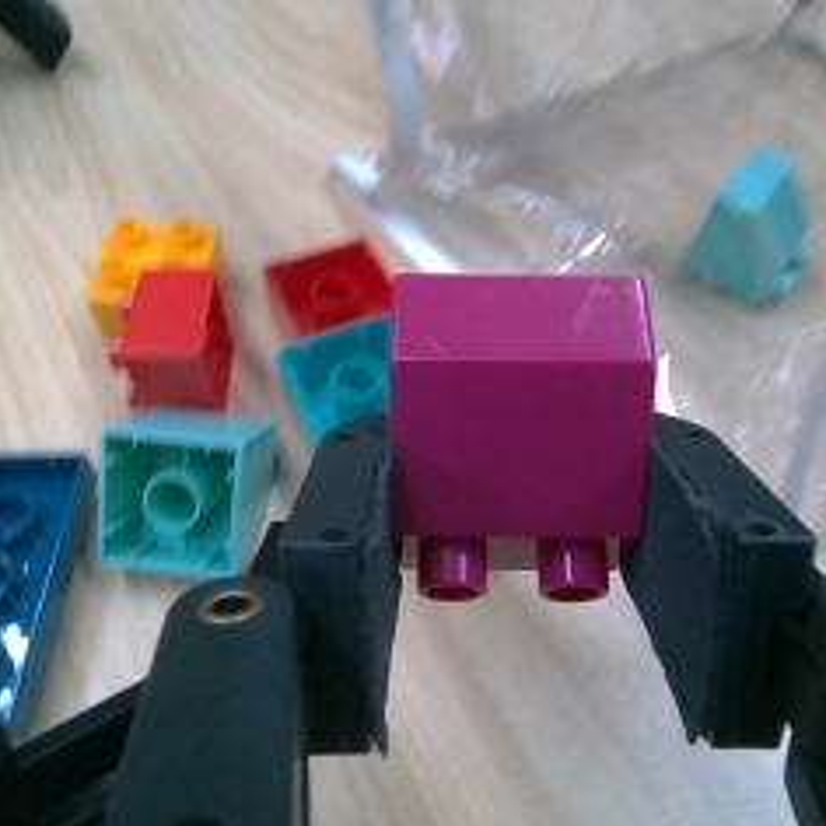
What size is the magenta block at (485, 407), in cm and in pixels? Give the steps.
Real size ≈ 3.2 cm
Edges: (389, 406), (652, 410)
Size in the image = sqrt((652 - 389)^2 + (410 - 406)^2) = 263 px
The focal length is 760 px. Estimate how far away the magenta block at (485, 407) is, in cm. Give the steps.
Distance from the camera = focal length * real size / size in the image = 760 * 3.2 / 263 = 9.2 cm
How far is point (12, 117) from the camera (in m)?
0.288
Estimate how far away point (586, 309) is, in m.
0.096
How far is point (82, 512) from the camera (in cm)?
18.0
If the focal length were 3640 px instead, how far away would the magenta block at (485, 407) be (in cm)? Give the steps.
Distance from the camera = focal length * real size / size in the image = 3640 * 3.2 / 263 = 44.3 cm
